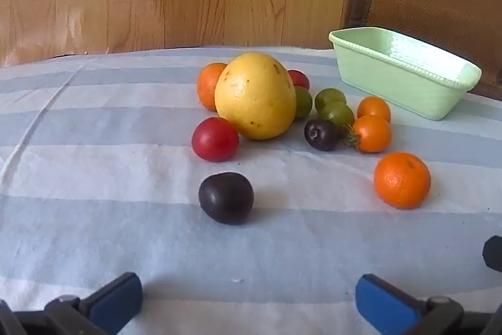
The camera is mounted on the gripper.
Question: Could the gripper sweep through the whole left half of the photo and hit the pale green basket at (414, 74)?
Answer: No.

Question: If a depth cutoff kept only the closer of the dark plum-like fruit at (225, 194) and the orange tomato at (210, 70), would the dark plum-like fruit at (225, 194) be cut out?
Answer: No.

